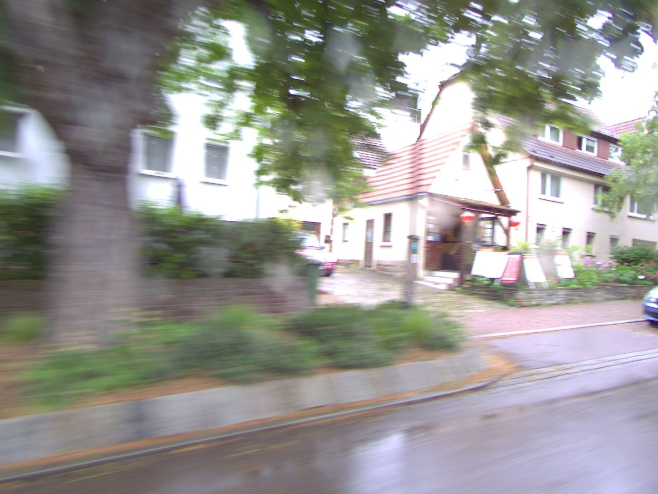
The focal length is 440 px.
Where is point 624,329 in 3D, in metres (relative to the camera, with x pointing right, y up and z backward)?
(6.18, -1.65, -9.14)

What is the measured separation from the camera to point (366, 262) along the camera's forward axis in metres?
19.0

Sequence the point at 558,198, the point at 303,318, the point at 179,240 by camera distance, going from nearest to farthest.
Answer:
the point at 303,318 → the point at 179,240 → the point at 558,198

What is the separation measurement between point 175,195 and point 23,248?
3382mm

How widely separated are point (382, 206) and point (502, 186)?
6.02 metres

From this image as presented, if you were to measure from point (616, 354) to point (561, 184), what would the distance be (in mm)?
15563

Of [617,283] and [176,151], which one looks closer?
[176,151]

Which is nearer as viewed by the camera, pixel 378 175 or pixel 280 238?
pixel 280 238

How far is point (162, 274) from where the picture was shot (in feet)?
25.9

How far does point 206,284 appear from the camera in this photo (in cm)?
809

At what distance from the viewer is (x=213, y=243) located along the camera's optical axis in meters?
8.23

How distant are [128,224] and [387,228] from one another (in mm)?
14174

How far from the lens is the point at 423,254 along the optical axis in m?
15.7

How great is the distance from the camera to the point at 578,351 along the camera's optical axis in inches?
276

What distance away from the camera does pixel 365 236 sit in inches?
759

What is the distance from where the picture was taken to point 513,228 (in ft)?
63.5

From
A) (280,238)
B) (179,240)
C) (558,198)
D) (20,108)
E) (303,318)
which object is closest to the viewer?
(20,108)

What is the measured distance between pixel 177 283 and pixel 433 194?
10.5m

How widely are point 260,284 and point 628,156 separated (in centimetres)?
1636

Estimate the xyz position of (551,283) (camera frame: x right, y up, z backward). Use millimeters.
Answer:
(6962, -1102, -13725)

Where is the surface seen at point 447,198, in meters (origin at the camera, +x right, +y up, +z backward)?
(4.08, 1.58, -15.08)

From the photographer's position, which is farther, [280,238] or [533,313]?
[533,313]

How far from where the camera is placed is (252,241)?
28.1ft
